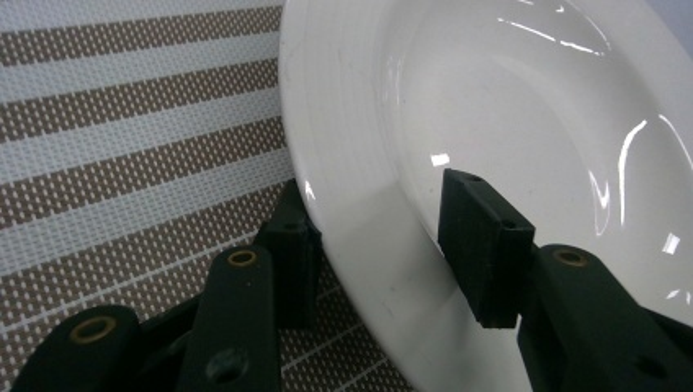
Would you say the surface at (590, 48) lies more than 7 cm from where the camera is? (Y/N)
Y
Let me know the depth of the striped mat at (123, 154). Report lengths in centimetres. Answer in a sentence.
Relative to the camera, the striped mat at (123, 154) sits at a depth of 10.0 cm.
Give the 3D distance separating the striped mat at (123, 154) and the surface at (22, 358). Report lengths in centimetres. Answer in a sentence.
The real-world distance between the striped mat at (123, 154) and the surface at (22, 358) is approximately 5.3 cm.
What's the depth to the surface at (296, 234), in centimetres? Answer in a sentence.
The camera depth at the surface at (296, 234) is 7.1 cm.
